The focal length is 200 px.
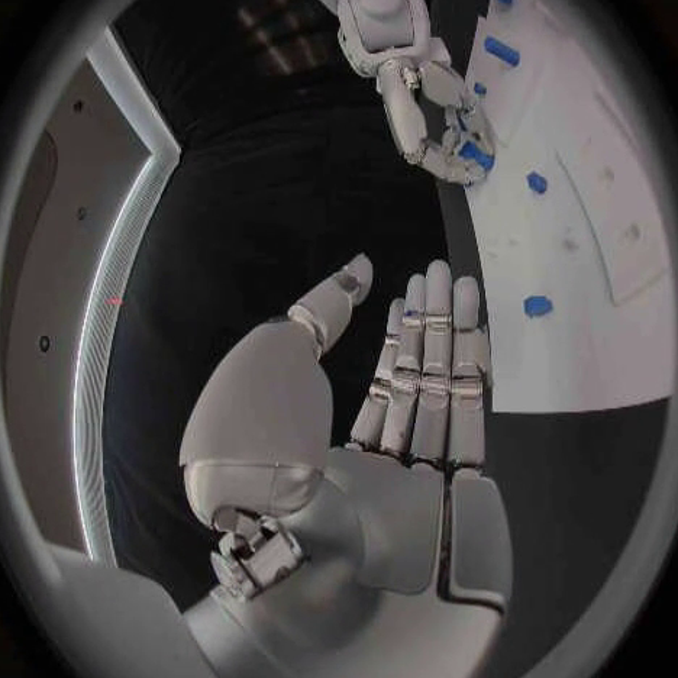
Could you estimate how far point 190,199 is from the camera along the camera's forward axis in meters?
0.824

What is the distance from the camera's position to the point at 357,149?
79.5 cm

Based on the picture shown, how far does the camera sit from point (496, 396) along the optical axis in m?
0.190

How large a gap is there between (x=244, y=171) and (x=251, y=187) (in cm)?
14.5

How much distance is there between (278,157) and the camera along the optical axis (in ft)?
2.718

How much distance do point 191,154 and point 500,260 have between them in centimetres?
181.1

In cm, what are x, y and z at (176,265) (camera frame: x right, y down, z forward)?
(-75.0, -26.8, 69.3)

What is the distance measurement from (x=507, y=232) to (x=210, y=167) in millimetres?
1427

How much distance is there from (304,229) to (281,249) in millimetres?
113

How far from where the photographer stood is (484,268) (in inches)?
8.52

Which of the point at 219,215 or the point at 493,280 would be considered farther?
the point at 219,215

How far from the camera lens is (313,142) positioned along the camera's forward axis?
0.827 metres

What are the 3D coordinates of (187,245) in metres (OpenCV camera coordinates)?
(-0.719, -0.354, 0.726)

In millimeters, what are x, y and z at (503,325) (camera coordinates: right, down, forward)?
(191, -12, 181)

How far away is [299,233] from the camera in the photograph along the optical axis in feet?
2.373

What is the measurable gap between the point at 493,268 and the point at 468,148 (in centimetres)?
16.0

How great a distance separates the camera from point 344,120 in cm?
84.5

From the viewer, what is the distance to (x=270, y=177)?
0.803m

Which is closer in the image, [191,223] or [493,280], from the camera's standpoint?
[493,280]

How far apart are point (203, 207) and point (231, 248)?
364 mm
